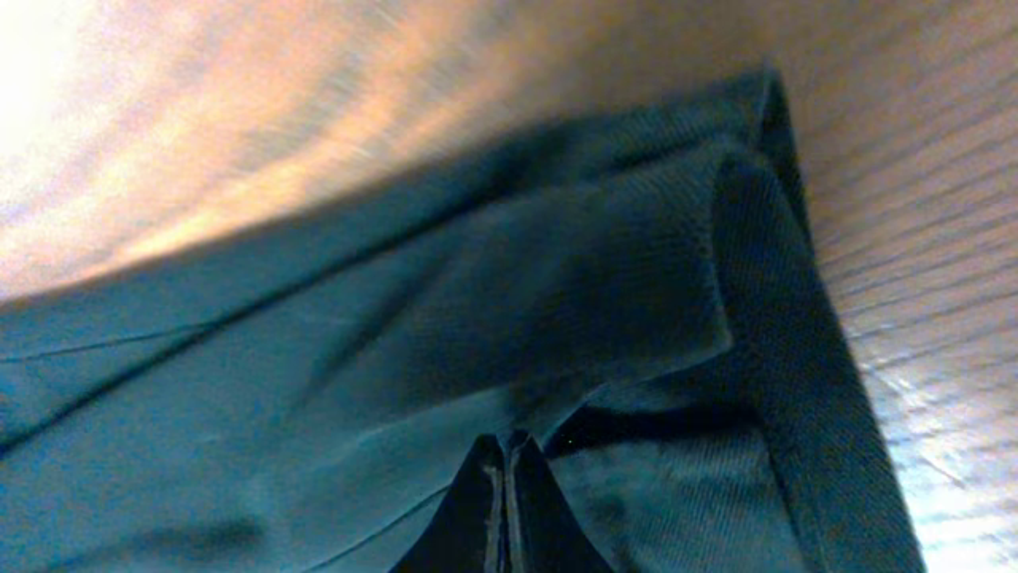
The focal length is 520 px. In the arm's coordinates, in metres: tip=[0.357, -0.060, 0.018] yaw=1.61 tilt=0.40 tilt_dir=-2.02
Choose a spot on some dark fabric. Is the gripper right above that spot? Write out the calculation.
Dark fabric: at (563, 293)
Spot straight below the gripper: (539, 417)
Offset right in the picture: about 0.005 m
Offset up in the picture: about 0.029 m
Picture right, in the arm's axes = (cos(yaw), sin(yaw)) = (cos(1.61), sin(1.61)) = (-0.039, 0.999)
Picture up, in the arm's axes = (-sin(yaw), cos(yaw)) = (-0.999, -0.039)
Move = offset right * picture right + offset up * picture up = 0.005 * (-0.039, 0.999) + 0.029 * (-0.999, -0.039) = (-0.029, 0.004) m
New position = tip + move = (0.357, -0.060) + (-0.029, 0.004) = (0.328, -0.056) m
Length of the move = sqrt((-0.029)^2 + 0.004^2) = 0.029 m
Lined up (within 0.02 m)? 0.029 >= 0.02, so no
